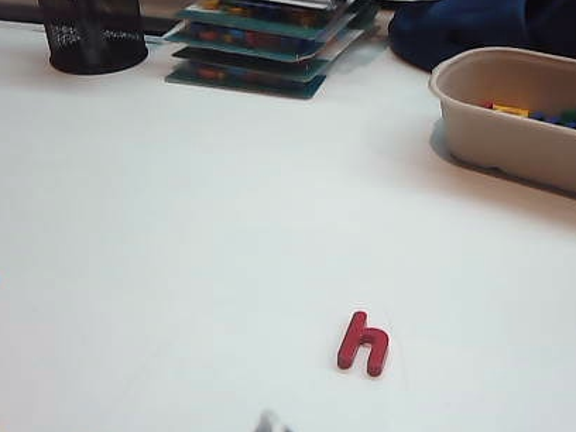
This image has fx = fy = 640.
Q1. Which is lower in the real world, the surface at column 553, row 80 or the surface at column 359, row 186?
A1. the surface at column 359, row 186

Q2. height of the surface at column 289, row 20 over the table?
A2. 4.4 centimetres

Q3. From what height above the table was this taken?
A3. 22.0 centimetres

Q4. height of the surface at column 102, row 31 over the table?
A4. 3.2 centimetres

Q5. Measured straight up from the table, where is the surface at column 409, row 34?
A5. 2.4 centimetres

